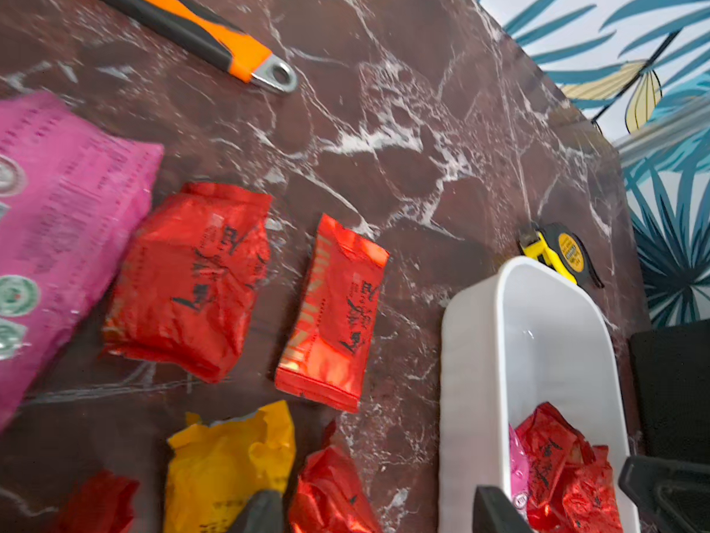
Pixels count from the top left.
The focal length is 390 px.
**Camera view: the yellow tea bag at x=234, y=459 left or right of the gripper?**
left

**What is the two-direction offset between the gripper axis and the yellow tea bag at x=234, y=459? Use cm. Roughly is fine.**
6 to the left / 5 down

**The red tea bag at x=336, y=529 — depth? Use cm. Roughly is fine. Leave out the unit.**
17

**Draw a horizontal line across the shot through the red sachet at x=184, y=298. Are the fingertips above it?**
no

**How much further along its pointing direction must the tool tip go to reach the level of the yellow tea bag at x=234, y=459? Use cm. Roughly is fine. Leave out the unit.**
5

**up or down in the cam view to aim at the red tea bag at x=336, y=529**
down

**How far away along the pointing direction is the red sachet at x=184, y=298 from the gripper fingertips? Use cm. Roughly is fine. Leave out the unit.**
8

